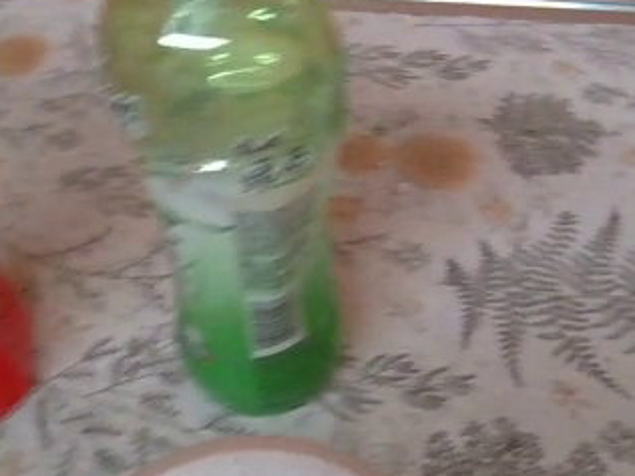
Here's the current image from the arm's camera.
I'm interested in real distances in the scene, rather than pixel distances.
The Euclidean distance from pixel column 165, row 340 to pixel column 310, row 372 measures 3.0 inches.
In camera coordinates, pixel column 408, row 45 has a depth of 18.5 inches.
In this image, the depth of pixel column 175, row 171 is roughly 8.3 inches.
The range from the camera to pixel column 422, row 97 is 17.4 inches.
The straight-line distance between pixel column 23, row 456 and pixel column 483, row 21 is 13.9 inches.
